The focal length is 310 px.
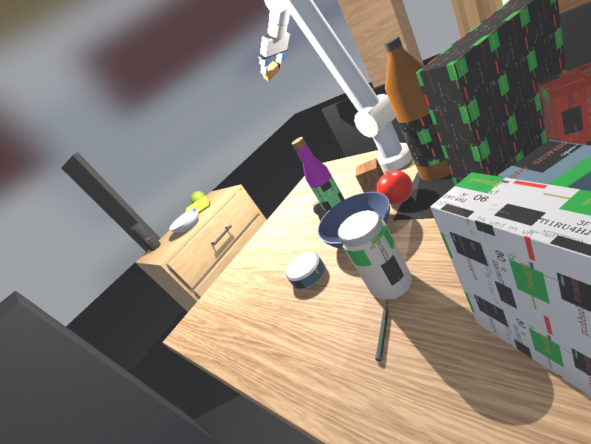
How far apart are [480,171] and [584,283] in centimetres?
26.1

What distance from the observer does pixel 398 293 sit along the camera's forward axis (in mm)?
514

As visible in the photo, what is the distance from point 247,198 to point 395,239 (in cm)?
97.5

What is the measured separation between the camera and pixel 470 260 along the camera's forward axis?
33.3cm

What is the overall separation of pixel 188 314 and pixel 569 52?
3.897 ft

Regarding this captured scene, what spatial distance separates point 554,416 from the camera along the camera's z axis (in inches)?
12.30

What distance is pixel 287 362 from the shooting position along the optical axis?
1.772 feet

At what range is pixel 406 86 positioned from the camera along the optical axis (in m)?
0.620

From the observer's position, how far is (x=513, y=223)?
0.847 feet

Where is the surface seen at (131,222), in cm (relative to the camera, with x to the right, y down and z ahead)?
(-130.8, 0.3, 248.3)

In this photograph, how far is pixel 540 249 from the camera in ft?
0.784

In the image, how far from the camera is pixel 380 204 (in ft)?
2.312

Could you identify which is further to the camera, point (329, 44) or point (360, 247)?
point (329, 44)

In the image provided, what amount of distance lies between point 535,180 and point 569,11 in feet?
2.500

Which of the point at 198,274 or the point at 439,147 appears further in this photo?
the point at 198,274

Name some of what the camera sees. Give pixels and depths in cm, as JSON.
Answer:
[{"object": "block", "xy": [369, 175], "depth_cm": 81.8}, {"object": "bottle", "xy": [318, 177], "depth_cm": 74.1}, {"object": "jar", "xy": [374, 254], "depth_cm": 47.4}, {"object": "box", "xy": [494, 87], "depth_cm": 41.2}]

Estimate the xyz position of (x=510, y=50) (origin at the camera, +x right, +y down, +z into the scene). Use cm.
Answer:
(28.1, -22.3, 40.7)

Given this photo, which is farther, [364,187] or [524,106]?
[364,187]
